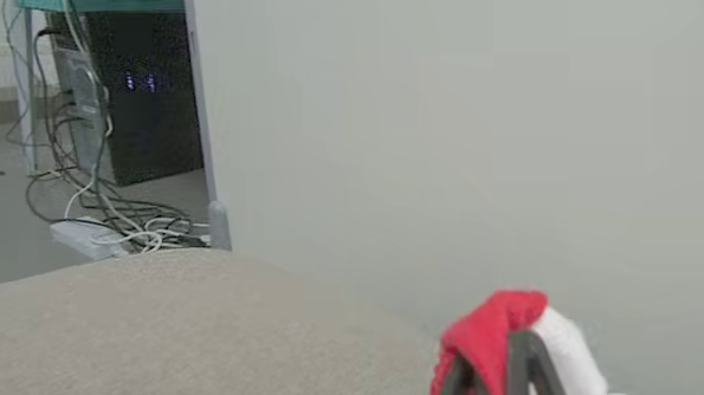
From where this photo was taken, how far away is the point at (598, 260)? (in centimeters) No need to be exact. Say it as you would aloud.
Fifty-five centimetres.
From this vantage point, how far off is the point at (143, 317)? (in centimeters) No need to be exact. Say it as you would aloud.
Forty-seven centimetres.
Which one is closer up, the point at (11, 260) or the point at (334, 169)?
The point at (334, 169).
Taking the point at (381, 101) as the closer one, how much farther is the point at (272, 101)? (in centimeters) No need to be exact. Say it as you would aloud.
Fifteen centimetres.
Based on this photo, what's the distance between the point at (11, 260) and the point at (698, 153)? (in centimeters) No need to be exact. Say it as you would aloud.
One hundred thirty centimetres.
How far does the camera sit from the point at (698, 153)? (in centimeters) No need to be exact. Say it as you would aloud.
Forty-six centimetres.
